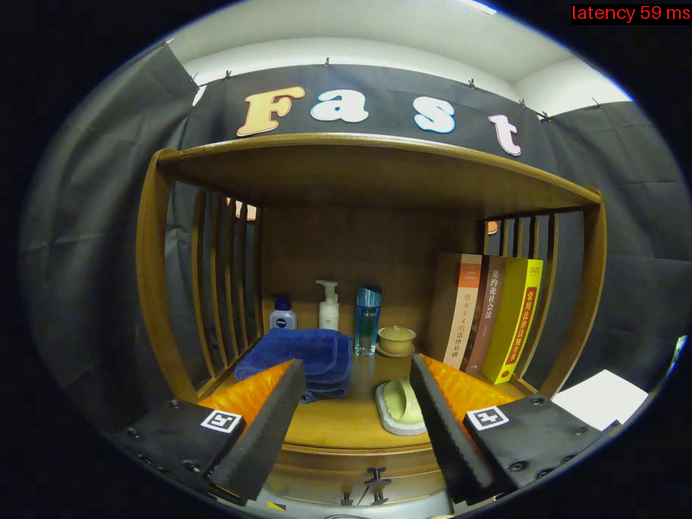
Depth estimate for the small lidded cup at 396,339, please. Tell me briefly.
About 453 mm.
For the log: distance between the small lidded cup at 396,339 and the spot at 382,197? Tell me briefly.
320 mm
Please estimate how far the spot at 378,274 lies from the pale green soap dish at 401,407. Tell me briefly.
335 mm or so.
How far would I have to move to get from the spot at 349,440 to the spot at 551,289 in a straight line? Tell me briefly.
approx 398 mm
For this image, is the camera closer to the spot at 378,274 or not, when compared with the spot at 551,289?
no
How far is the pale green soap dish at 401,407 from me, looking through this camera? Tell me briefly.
I'd estimate 250 mm.
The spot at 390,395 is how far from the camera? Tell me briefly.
Roughly 288 mm.
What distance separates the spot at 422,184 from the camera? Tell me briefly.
The depth is 282 mm.
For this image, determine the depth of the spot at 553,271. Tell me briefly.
Estimated at 268 mm.
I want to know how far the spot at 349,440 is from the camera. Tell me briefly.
Looks like 218 mm.
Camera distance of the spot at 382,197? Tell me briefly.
Maybe 383 mm.
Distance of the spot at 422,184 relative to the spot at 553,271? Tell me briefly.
I'd say 267 mm.
